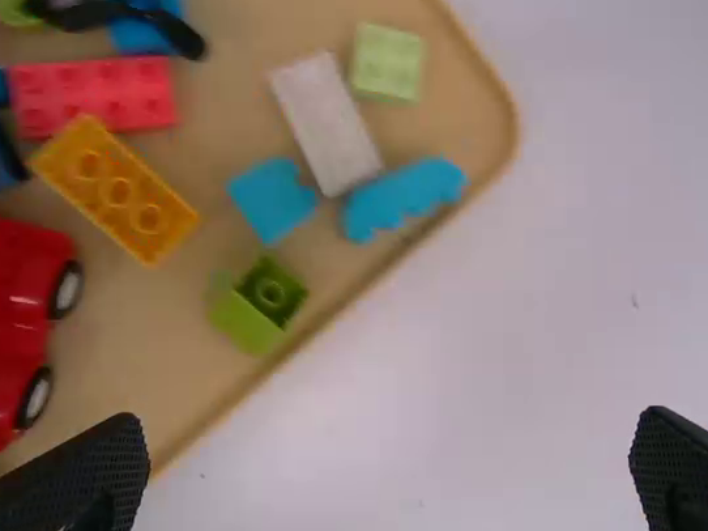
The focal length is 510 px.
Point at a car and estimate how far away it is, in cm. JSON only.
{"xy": [21, 274], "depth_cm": 20.6}
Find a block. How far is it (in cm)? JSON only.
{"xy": [88, 166], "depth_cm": 21.5}
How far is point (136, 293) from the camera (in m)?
0.24
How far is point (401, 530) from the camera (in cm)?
27.7
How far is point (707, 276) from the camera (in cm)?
32.4
